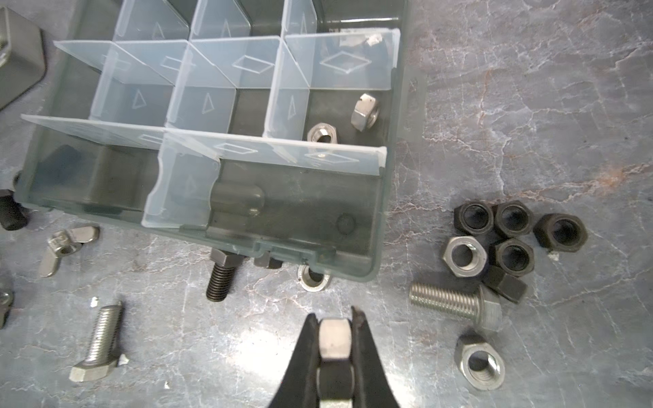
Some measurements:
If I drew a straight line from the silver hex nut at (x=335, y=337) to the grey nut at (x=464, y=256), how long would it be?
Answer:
118 millimetres
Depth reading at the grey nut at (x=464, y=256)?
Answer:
156 millimetres
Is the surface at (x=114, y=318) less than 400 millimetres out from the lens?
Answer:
yes
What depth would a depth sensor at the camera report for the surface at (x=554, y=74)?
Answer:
163 millimetres
